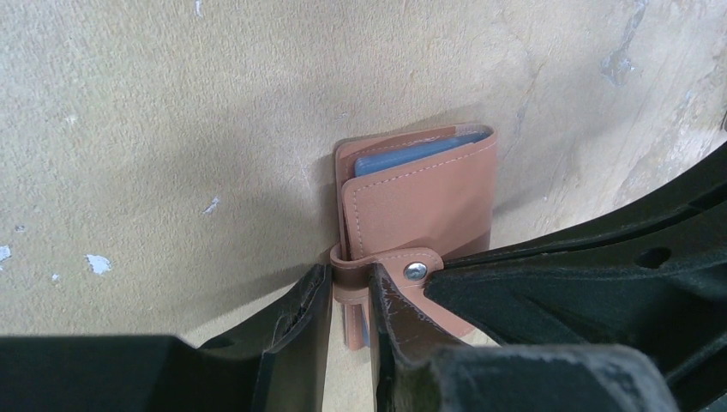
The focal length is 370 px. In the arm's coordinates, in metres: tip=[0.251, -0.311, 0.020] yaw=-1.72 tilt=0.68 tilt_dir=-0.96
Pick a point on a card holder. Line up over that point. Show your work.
Card holder: at (415, 208)
Spot straight below the gripper: (350, 271)
Error right in the picture ~ 0.028 m
Error up in the picture ~ 0.023 m
Picture right, in the arm's axes = (cos(yaw), sin(yaw)) = (cos(-1.72), sin(-1.72)) = (-0.149, -0.989)
Picture up, in the arm's axes = (-sin(yaw), cos(yaw)) = (0.989, -0.149)
Move = error right * picture right + error up * picture up = 0.028 * (-0.149, -0.989) + 0.023 * (0.989, -0.149) = (0.019, -0.031) m
Goal = tip + move = (0.251, -0.311) + (0.019, -0.031) = (0.270, -0.342) m
Length of the move = sqrt(0.019**2 + (-0.031)**2) = 0.036 m
Lined up before moving (within 0.02 m)? 0.036 >= 0.02, so no
